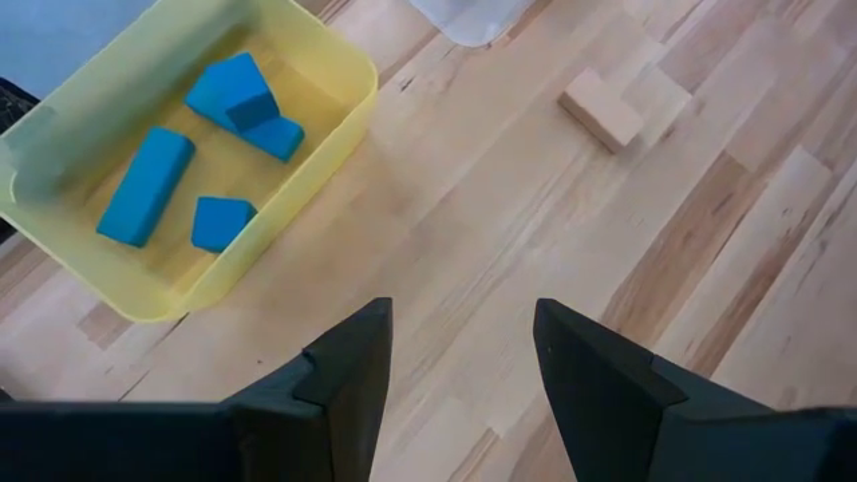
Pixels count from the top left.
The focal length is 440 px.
Query: After img = np.fliplr(img), which side of the plain wood cube seen at (591, 101) is the blue bar block seen at (165, 153) on, right or left?
Options: right | left
Result: right
Query: If the two objects switched spots, which would shift left in the camera's view, the blue bar block seen at (165, 153) or the plain wood cube seen at (591, 101)?
Options: the blue bar block | the plain wood cube
Result: the plain wood cube
